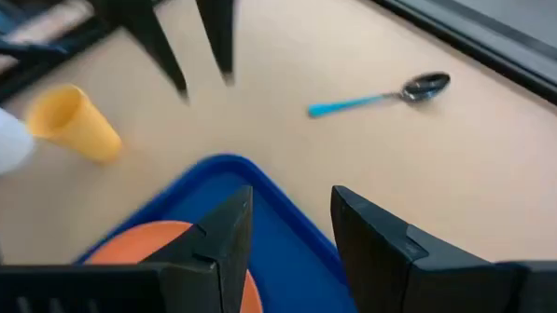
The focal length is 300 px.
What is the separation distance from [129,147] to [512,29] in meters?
1.904

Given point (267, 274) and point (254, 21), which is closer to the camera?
point (267, 274)

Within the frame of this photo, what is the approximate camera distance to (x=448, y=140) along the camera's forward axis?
1.387 ft

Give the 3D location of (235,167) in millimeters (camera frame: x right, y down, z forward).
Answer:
(-60, 15, 424)

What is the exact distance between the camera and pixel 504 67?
45.7 centimetres

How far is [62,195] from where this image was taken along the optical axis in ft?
1.541

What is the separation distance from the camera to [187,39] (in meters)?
0.584

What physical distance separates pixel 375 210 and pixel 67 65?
72.3 cm

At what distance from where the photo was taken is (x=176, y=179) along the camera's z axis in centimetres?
45.1

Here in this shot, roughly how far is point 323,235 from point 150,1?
30.3 cm

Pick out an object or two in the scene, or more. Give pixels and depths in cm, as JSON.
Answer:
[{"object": "spoon", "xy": [383, 99], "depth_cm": 46.5}]

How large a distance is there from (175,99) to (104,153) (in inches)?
5.70

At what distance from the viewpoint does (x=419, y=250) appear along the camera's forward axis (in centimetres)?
6.5

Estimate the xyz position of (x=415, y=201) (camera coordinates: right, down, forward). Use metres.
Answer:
(0.175, 0.058, 0.390)

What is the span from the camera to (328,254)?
0.362 meters

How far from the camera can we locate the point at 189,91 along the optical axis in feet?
1.716

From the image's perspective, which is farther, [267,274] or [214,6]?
[267,274]
